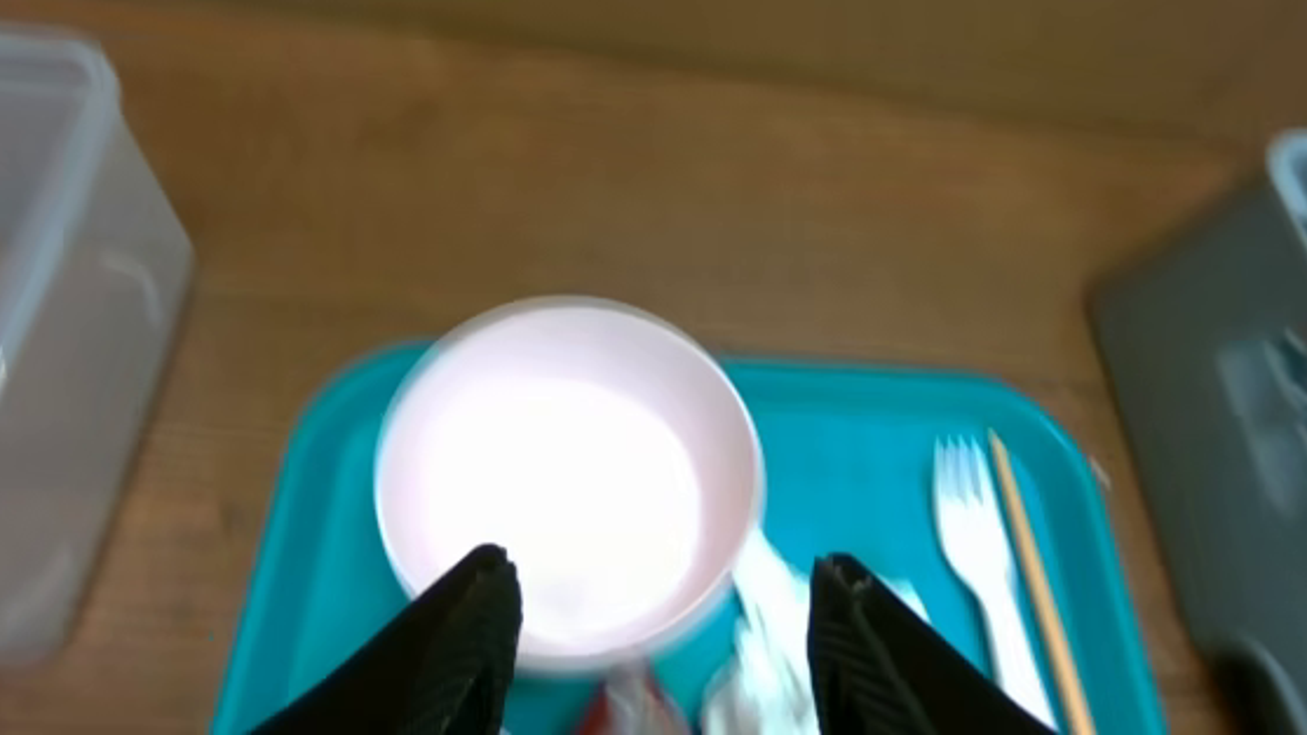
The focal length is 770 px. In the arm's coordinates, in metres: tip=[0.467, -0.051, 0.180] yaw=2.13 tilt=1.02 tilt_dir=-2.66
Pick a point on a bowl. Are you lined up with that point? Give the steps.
Bowl: pixel (566, 444)
Spot straight below the gripper: (595, 704)
Error right in the picture ≈ -0.016 m
Error up in the picture ≈ 0.080 m
Picture right, in the arm's axes = (cos(yaw), sin(yaw)) = (cos(2.13), sin(2.13)) = (-0.531, 0.848)
Picture up, in the arm's axes = (-sin(yaw), cos(yaw)) = (-0.848, -0.531)
Move = error right · picture right + error up · picture up = -0.016 · (-0.531, 0.848) + 0.080 · (-0.848, -0.531) = (-0.059, -0.056) m
Goal = tip + move = (0.467, -0.051) + (-0.059, -0.056) = (0.408, -0.107) m
Length of the move = √((-0.059)² + (-0.056)²) = 0.081 m
Lined up (within 0.02 m)? 0.081 ≥ 0.02, so no
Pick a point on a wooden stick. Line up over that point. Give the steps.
Wooden stick: pixel (1057, 644)
Spot straight below the gripper: (595, 704)
Error right in the picture ≈ 0.162 m
Error up in the picture ≈ 0.021 m
Picture right, in the arm's axes = (cos(yaw), sin(yaw)) = (cos(2.13), sin(2.13)) = (-0.531, 0.848)
Picture up, in the arm's axes = (-sin(yaw), cos(yaw)) = (-0.848, -0.531)
Move = error right · picture right + error up · picture up = 0.162 · (-0.531, 0.848) + 0.021 · (-0.848, -0.531) = (-0.104, 0.126) m
Goal = tip + move = (0.467, -0.051) + (-0.104, 0.126) = (0.363, 0.075) m
Length of the move = √((-0.104)² + 0.126²) = 0.163 m
Lined up to begin with (within 0.02 m)? 0.163 ≥ 0.02, so no
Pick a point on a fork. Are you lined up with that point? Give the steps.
Fork: pixel (970, 515)
Spot straight below the gripper: (595, 704)
Error right in the picture ≈ 0.140 m
Error up in the picture ≈ 0.068 m
Picture right, in the arm's axes = (cos(yaw), sin(yaw)) = (cos(2.13), sin(2.13)) = (-0.531, 0.848)
Picture up, in the arm's axes = (-sin(yaw), cos(yaw)) = (-0.848, -0.531)
Move = error right · picture right + error up · picture up = 0.140 · (-0.531, 0.848) + 0.068 · (-0.848, -0.531) = (-0.132, 0.083) m
Goal = tip + move = (0.467, -0.051) + (-0.132, 0.083) = (0.335, 0.032) m
Length of the move = √((-0.132)² + 0.083²) = 0.156 m
Lined up (within 0.02 m)? 0.156 ≥ 0.02, so no
